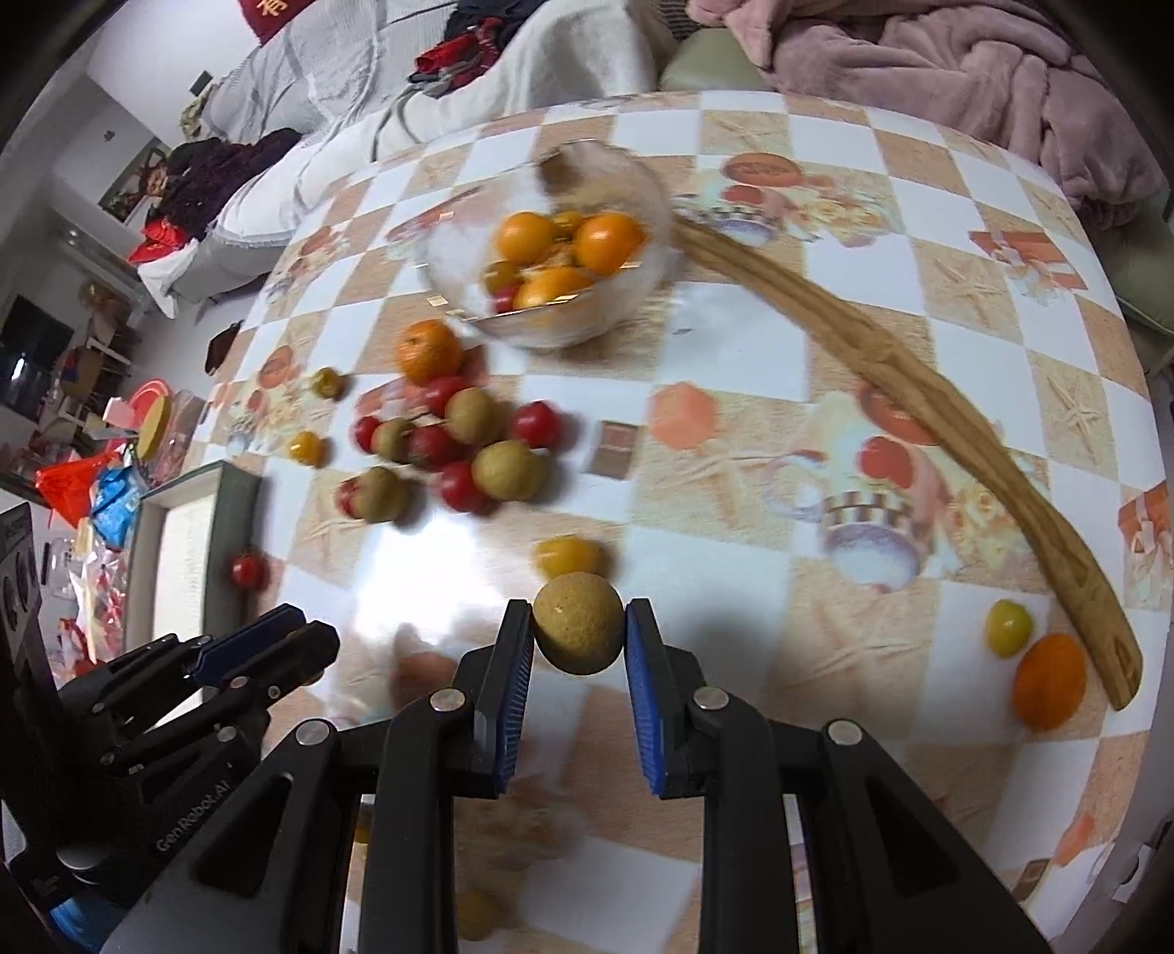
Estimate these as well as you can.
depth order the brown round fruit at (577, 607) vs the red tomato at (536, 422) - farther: red tomato
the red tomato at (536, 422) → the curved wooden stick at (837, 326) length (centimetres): 14.0
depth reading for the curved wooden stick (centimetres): 16.2
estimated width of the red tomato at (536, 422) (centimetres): 2.0
